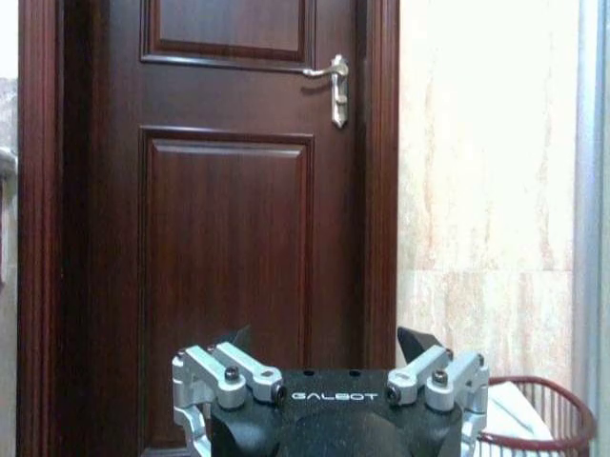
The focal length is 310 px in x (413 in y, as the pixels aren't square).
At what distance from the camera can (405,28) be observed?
772mm

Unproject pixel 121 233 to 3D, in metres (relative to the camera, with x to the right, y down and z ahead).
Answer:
(-0.478, 0.008, 0.781)

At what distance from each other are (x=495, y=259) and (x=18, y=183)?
1091mm

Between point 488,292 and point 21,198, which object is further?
point 488,292

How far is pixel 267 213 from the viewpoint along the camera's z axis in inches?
32.58

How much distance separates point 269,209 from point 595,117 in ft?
2.794

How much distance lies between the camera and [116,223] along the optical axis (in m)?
0.779

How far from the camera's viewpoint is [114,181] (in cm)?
77.8

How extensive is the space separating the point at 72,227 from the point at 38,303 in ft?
0.454

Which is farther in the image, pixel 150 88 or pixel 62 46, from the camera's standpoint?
pixel 150 88

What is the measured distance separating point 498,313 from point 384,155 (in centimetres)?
42.1

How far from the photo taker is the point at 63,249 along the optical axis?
0.679 metres

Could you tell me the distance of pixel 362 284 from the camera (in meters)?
0.773

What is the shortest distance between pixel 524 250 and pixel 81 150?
1.117 metres

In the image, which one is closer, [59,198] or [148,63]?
[59,198]

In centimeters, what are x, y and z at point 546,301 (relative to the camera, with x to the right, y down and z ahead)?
(61.3, 14.0, 79.9)

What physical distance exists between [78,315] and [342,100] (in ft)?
2.531

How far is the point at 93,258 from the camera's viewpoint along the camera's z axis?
77.2 cm

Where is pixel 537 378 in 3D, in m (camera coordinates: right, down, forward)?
(0.557, 0.275, 0.756)

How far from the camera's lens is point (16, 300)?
63.6 centimetres

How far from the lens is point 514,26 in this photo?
2.640 ft
